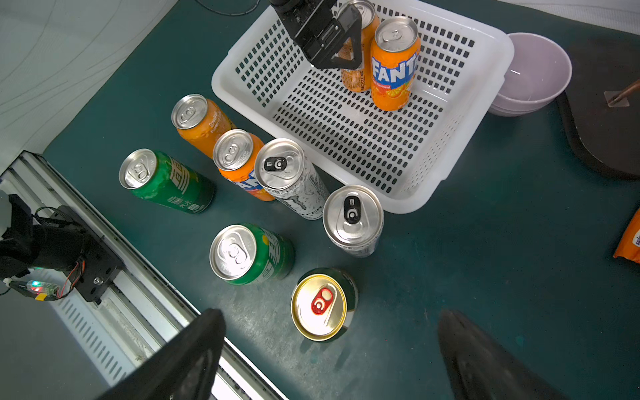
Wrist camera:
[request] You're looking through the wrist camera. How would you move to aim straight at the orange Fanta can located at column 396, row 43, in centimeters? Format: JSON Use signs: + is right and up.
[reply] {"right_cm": 8.7, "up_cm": 12.2}
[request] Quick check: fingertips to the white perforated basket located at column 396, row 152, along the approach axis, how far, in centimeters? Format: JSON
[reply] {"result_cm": 29.9}
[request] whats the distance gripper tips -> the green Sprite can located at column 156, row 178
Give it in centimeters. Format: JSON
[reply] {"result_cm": 31.0}
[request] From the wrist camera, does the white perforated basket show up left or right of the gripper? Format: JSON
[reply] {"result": "right"}
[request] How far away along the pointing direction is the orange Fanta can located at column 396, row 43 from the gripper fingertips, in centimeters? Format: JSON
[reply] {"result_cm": 27.5}
